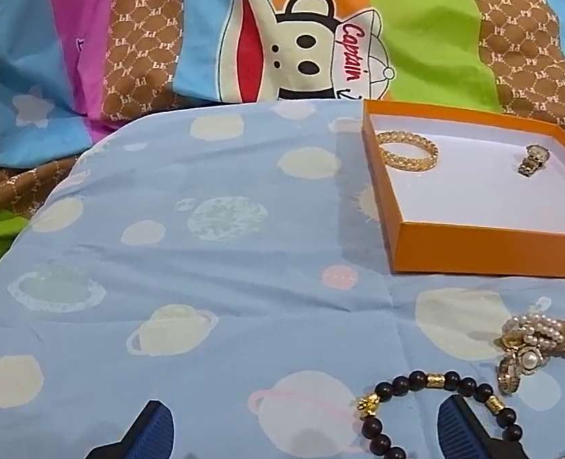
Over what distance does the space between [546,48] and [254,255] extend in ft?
1.764

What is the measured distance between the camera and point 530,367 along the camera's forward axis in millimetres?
165

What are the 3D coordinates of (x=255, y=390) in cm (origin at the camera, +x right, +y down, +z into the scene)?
(-1.2, 6.8, 16.9)

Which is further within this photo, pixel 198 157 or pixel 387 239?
pixel 198 157

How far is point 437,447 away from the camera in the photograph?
142 mm

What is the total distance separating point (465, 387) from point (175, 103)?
462 mm

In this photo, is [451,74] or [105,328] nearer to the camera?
[105,328]

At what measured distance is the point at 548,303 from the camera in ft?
0.655

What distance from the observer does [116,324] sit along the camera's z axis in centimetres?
20.1

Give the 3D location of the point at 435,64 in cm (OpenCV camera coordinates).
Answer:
(19.1, -21.7, 48.4)

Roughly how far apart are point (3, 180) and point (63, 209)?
0.257 metres

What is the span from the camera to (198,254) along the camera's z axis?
0.244 metres

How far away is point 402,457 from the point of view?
136 millimetres

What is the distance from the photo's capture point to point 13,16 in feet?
1.294

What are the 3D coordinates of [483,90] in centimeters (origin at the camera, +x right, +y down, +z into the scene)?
(25.2, -18.7, 47.5)

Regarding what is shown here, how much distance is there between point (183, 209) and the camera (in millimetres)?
284

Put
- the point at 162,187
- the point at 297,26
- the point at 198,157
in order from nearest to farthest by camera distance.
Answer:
the point at 162,187, the point at 198,157, the point at 297,26

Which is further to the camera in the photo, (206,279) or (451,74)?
(451,74)

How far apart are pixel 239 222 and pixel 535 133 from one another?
1.039 ft

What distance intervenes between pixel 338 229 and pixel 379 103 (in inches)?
6.73

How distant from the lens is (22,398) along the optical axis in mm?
162

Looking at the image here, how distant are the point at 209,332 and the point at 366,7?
0.463m

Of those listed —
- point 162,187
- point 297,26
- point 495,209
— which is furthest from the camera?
point 297,26
